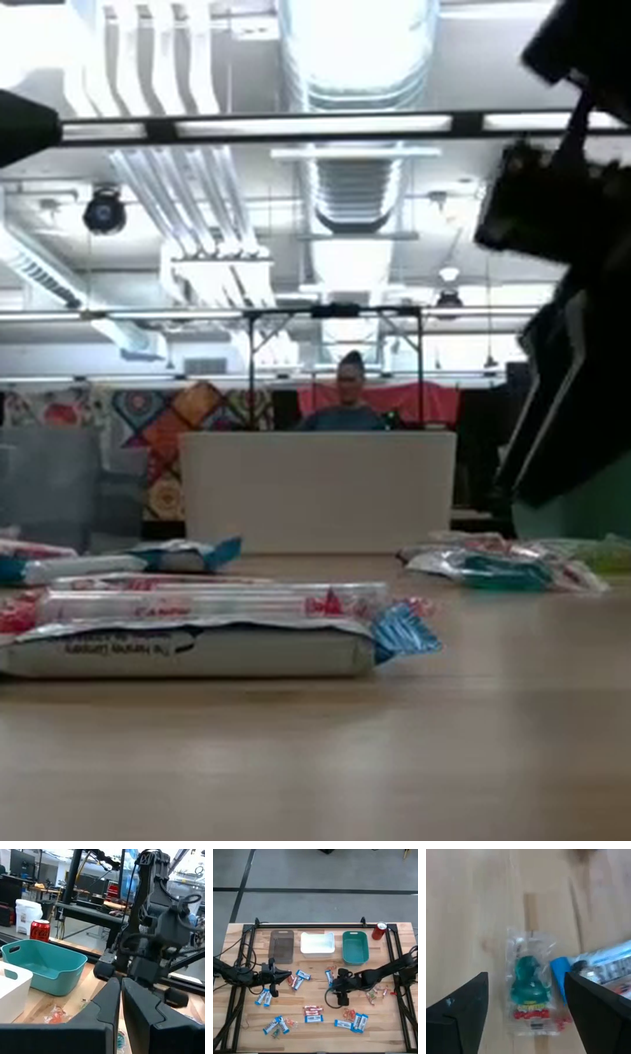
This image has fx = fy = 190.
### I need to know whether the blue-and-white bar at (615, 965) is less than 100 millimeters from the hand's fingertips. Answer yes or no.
yes

